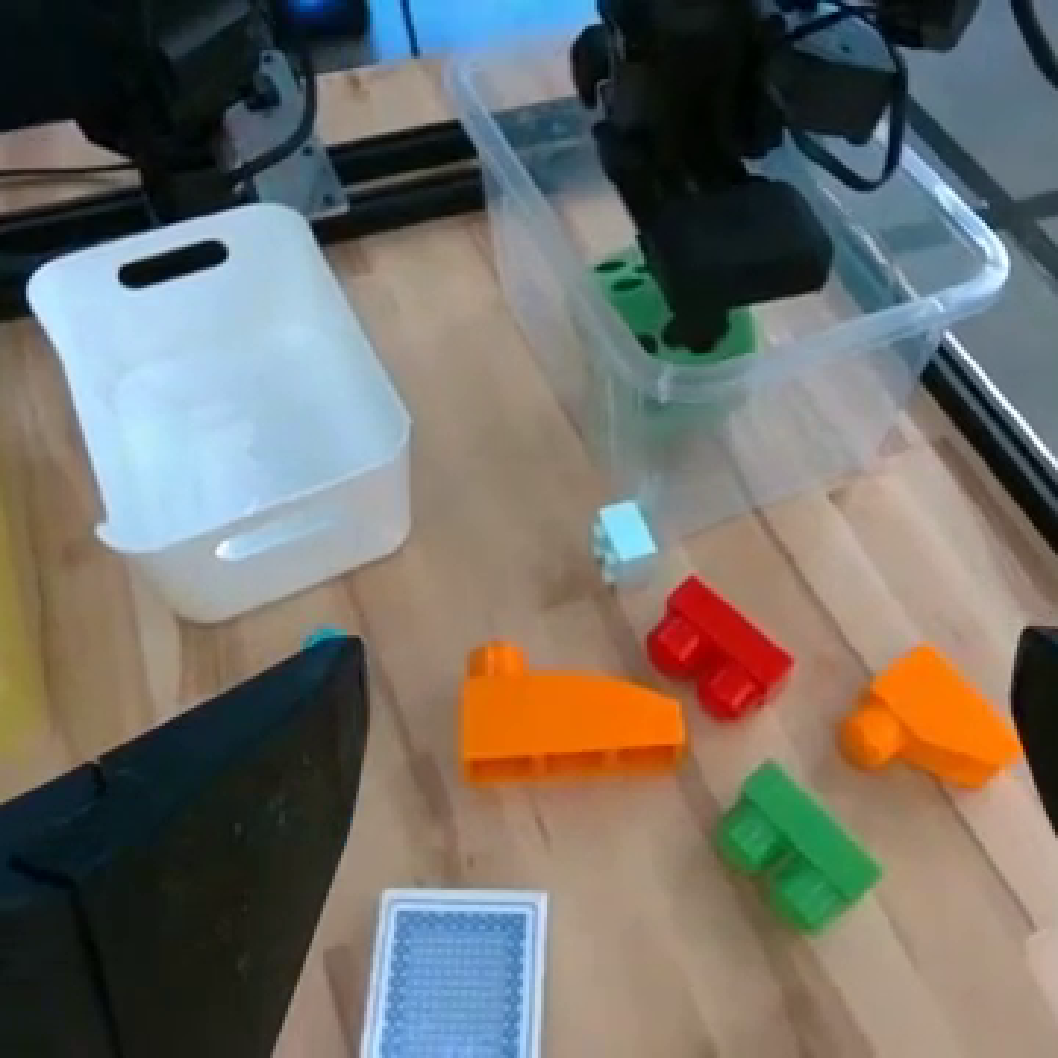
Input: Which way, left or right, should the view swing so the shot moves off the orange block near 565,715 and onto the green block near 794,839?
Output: right
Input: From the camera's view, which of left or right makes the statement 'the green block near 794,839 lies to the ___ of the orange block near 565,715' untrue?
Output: left
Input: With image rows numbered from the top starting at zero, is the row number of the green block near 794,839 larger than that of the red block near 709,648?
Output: yes
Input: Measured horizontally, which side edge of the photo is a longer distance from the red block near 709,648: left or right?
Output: left
